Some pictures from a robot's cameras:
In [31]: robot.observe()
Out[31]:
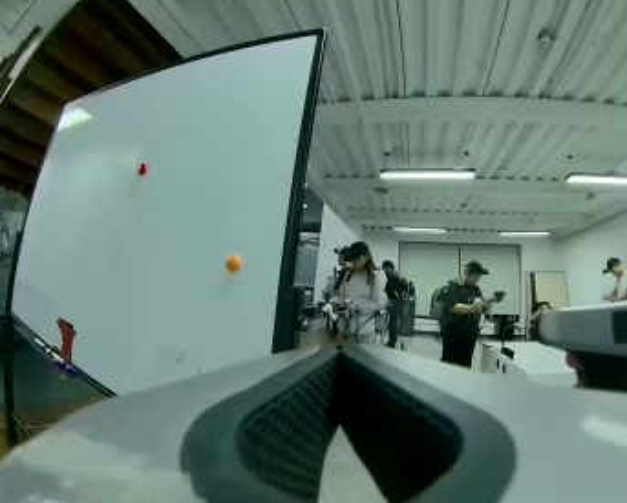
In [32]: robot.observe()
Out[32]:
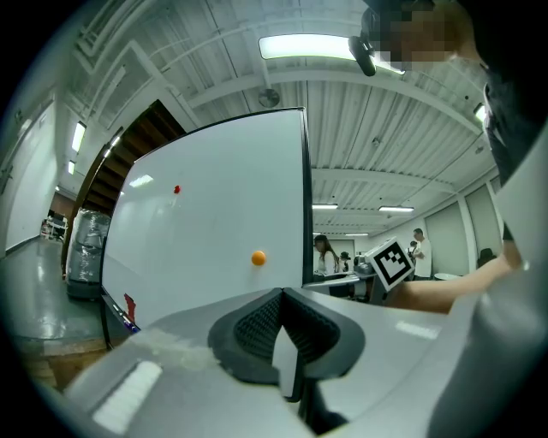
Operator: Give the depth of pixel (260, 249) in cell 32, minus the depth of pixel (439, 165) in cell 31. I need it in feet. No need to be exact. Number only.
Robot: -9
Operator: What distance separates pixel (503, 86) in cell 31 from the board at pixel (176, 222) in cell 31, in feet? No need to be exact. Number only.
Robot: 8
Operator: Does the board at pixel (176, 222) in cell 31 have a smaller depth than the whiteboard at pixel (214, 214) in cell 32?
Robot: no
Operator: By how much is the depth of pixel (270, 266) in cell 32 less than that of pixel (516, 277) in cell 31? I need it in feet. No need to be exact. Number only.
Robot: 11
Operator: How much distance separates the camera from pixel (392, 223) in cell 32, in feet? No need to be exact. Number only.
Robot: 11
